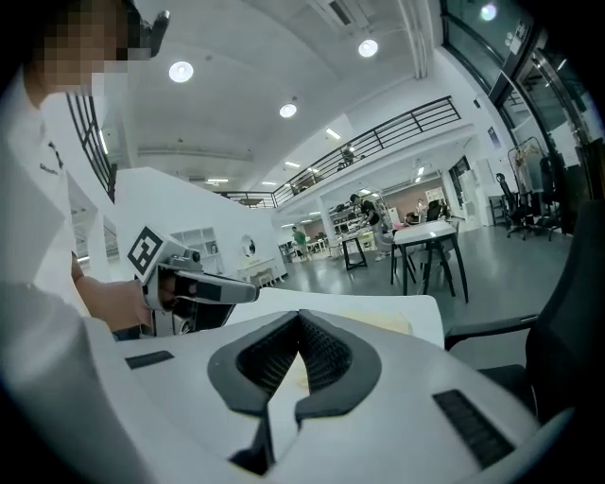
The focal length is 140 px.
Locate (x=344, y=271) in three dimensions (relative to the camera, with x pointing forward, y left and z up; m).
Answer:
(3.288, -1.067, -0.795)

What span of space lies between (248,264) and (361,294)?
2.82 m

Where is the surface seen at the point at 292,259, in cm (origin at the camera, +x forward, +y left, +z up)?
(681.4, 35.2, -100.8)

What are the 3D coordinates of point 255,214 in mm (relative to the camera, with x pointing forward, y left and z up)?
(4318, 1375, 761)

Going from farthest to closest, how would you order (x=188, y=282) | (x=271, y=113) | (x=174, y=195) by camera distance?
(x=271, y=113)
(x=174, y=195)
(x=188, y=282)

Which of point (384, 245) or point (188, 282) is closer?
point (188, 282)

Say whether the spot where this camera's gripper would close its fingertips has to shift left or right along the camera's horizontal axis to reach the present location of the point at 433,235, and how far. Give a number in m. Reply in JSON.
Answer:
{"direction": "right", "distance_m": 1.314}

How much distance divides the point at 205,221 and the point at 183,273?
351.0 cm

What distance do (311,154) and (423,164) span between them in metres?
5.62

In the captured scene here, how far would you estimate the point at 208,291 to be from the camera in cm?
15.3

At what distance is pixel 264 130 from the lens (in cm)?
506.1

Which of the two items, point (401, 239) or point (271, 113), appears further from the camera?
point (271, 113)

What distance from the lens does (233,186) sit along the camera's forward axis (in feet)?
28.23

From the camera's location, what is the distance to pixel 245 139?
17.715ft

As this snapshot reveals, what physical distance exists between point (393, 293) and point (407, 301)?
1567mm

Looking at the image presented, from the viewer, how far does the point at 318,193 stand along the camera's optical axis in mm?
5249

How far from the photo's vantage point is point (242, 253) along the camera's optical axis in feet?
11.68

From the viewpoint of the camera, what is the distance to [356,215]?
15.650 feet

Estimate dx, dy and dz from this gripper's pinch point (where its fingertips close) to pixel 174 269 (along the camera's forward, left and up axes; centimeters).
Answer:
(4.1, 15.5, 1.2)

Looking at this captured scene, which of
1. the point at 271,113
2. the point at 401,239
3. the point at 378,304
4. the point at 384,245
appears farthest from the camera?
the point at 271,113

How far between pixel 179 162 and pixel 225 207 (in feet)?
15.90

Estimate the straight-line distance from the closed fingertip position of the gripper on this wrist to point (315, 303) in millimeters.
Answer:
628

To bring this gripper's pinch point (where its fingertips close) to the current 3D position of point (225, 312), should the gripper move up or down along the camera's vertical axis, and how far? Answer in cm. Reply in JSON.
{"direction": "down", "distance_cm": 5.6}

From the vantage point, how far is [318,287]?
2.83 meters

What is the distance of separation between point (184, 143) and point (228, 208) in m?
4.34

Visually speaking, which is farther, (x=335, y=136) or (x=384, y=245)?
(x=335, y=136)

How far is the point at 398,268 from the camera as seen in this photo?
7.654 ft
